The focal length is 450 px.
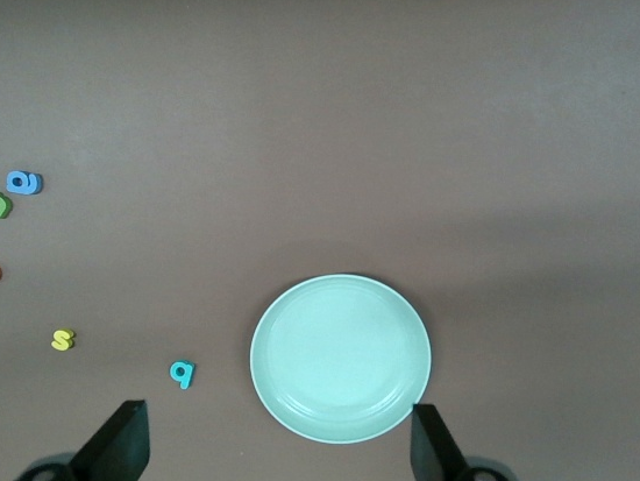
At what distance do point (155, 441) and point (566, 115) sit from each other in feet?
1.944

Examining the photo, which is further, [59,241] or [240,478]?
[240,478]

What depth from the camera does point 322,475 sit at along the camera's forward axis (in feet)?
1.776

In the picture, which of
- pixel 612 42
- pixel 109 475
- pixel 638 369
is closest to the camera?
pixel 109 475

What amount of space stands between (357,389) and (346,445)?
0.251ft

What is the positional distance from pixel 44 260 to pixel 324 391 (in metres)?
0.351

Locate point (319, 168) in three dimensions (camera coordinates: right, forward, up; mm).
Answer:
(-1, 480, 76)

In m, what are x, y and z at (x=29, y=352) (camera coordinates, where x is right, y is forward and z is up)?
(-0.342, 0.518, -0.132)

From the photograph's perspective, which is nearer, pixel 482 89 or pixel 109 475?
pixel 109 475

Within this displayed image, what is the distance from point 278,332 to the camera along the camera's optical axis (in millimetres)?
504

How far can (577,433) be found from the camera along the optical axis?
0.529 metres

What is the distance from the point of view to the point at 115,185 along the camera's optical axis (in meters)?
0.484

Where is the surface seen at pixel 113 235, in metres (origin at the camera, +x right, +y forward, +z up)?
(-0.229, 0.494, 0.005)

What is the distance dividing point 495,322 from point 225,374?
315 mm

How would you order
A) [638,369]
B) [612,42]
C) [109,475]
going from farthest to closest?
[638,369]
[612,42]
[109,475]

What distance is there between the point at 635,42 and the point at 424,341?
0.372 metres

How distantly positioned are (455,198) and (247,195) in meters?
0.223

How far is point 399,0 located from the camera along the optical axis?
453 millimetres

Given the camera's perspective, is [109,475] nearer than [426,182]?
Yes

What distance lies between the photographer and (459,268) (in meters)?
0.497

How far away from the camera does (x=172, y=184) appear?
1.587ft

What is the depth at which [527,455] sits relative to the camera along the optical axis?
0.534 m

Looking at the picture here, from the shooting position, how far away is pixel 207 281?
502 mm
